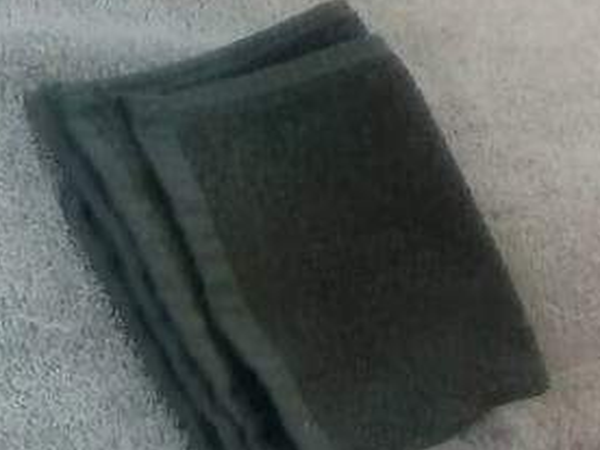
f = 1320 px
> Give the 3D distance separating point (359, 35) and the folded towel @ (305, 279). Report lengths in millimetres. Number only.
107
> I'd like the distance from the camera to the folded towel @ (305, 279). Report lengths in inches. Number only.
16.5
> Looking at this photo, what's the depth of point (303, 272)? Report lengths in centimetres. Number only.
42.0
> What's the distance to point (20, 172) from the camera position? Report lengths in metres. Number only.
0.403
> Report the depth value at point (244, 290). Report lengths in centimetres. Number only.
40.5
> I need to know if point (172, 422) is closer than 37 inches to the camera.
yep
